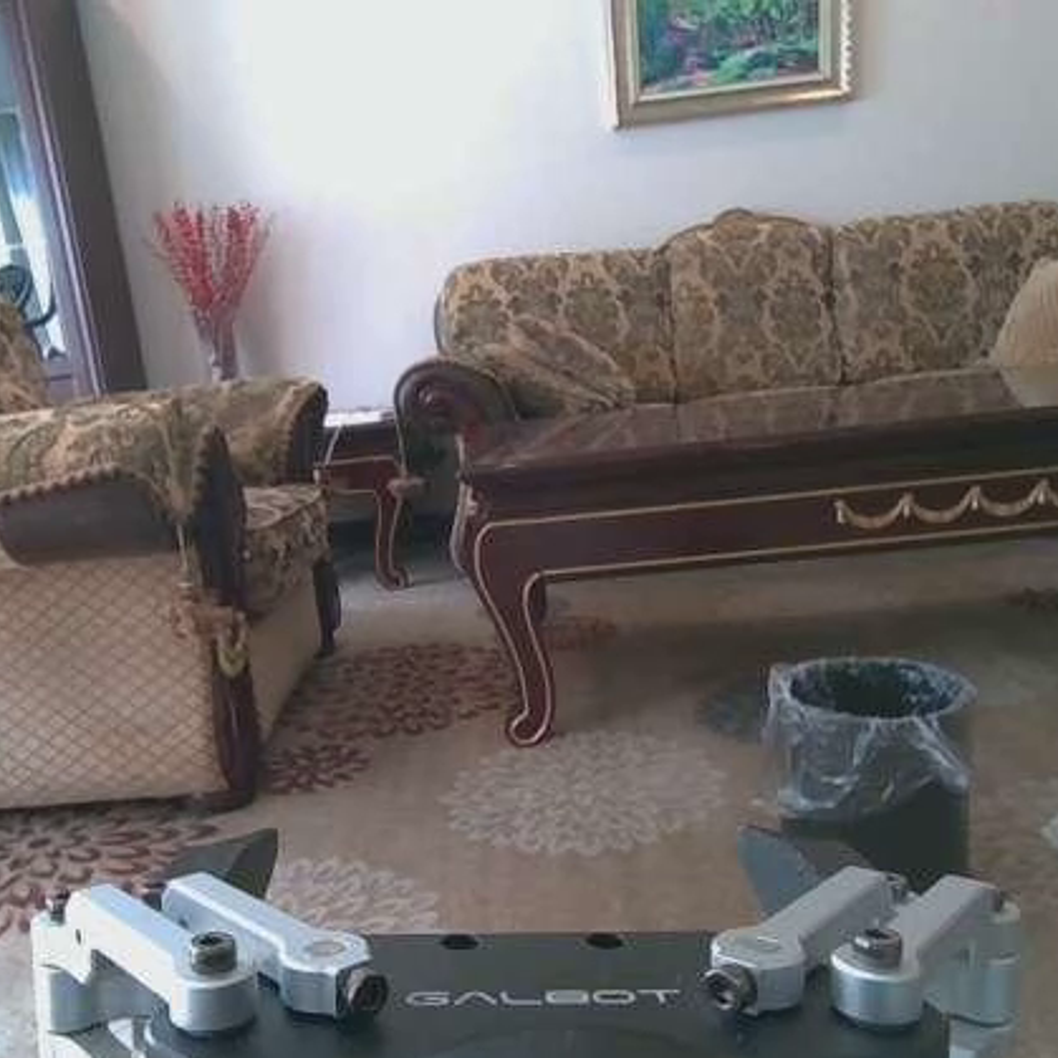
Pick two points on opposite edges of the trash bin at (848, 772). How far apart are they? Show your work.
Physical size ≈ 20.2 cm
Edge pixels: (780, 771), (969, 776)
Apparent size = √((969 − 780)² + (776 − 771)²) = 189 px
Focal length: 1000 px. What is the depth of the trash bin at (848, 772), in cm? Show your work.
Depth = focal length × physical size ÷ apparent size = 1000 × 20.2 ÷ 189 = 106.9 cm
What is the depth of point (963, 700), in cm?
111.3
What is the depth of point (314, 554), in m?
2.031
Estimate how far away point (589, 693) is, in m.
1.994
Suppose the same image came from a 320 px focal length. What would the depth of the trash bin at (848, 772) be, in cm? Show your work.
Depth = focal length × physical size ÷ apparent size = 320 × 20.2 ÷ 189 = 34.2 cm
